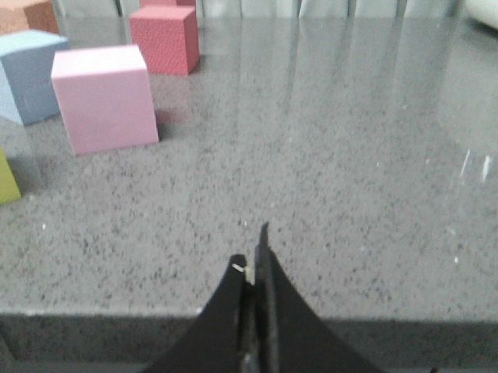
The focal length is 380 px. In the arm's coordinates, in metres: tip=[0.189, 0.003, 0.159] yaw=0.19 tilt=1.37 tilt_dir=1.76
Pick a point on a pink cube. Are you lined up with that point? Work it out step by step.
Pink cube: at (101, 83)
Where the gripper would land if lowered vertically: below the image
Gap right in the image ≈ -0.103 m
Gap up in the image ≈ 0.178 m
Image right, in the arm's axes = (cos(yaw), sin(yaw)) = (cos(0.19), sin(0.19)) = (0.982, 0.189)
Image up, in the arm's axes = (-sin(yaw), cos(yaw)) = (-0.189, 0.982)
Move = gap right × image right + gap up × image up = -0.103 × (0.982, 0.189) + 0.178 × (-0.189, 0.982) = (-0.135, 0.155) m
Target = tip + move = (0.189, 0.003) + (-0.135, 0.155) = (0.054, 0.158) m
Distance to move = √((-0.135)² + 0.155²) = 0.206 m
Lined up (within 0.02 m)? 0.206 ≥ 0.02, so no
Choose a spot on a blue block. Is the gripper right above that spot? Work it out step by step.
Blue block: at (28, 101)
Where the gripper would land if lowered vertically: below the image
Gap right in the image ≈ -0.190 m
Gap up in the image ≈ 0.230 m
Image right, in the arm's axes = (cos(yaw), sin(yaw)) = (cos(0.19), sin(0.19)) = (0.982, 0.189)
Image up, in the arm's axes = (-sin(yaw), cos(yaw)) = (-0.189, 0.982)
Move = gap right × image right + gap up × image up = -0.190 × (0.982, 0.189) + 0.230 × (-0.189, 0.982) = (-0.230, 0.190) m
Target = tip + move = (0.189, 0.003) + (-0.230, 0.190) = (-0.041, 0.193) m
Distance to move = √((-0.230)² + 0.190²) = 0.298 m
Lined up (within 0.02 m)? 0.298 ≥ 0.02, so no
